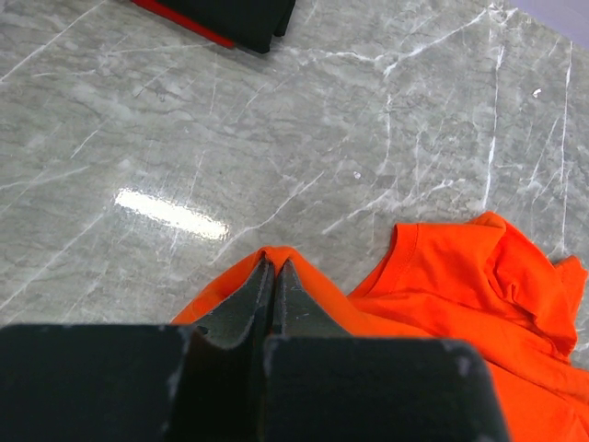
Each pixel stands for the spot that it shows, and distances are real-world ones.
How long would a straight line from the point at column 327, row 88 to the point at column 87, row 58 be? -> ~20.9cm
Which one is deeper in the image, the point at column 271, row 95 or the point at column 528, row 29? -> The point at column 528, row 29, I'd say.
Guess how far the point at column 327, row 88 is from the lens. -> The point at column 327, row 88 sits about 34.7cm away.
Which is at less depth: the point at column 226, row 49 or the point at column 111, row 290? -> That would be the point at column 111, row 290.
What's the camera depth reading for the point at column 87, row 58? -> Looks like 29.5cm.
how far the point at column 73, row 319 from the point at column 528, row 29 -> About 56.0cm apart.
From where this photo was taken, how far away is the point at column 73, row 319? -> Around 27.4cm.
